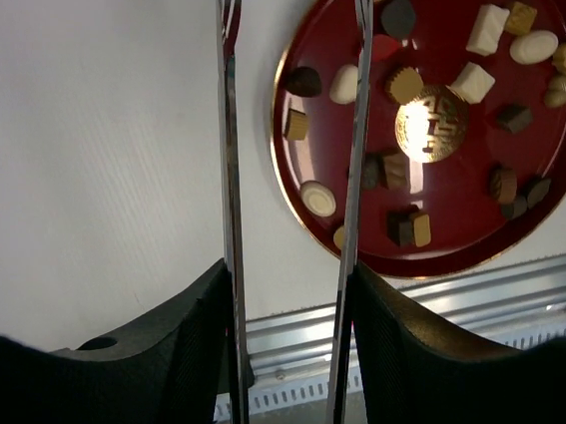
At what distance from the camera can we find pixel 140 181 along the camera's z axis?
0.358m

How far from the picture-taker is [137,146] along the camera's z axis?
13.66 inches

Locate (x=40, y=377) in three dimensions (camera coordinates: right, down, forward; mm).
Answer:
(-24, 17, 39)

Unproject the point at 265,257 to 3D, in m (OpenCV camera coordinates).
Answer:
(-0.018, 0.046, 0.396)

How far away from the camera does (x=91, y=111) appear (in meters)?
0.334

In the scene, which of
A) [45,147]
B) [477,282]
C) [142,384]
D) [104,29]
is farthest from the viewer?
[477,282]

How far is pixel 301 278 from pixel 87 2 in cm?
30.4

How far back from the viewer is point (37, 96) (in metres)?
0.327

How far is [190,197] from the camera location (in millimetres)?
368

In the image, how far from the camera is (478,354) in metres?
0.061

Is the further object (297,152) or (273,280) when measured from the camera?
(273,280)

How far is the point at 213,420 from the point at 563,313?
0.501m

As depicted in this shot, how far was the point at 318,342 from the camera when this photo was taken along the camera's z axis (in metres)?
0.438

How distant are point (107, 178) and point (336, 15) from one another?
24.1 centimetres

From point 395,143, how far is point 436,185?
0.062 metres

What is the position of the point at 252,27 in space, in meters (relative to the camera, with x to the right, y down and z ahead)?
(-0.025, -0.150, 0.320)

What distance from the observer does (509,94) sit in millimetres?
351

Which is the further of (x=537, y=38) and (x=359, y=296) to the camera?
(x=537, y=38)

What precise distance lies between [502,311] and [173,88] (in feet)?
1.403

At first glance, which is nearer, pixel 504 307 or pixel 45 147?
pixel 45 147

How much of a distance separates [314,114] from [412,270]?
18.5cm

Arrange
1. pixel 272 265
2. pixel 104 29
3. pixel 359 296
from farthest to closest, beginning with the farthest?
pixel 272 265 > pixel 104 29 > pixel 359 296

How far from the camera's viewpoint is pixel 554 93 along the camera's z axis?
0.347m
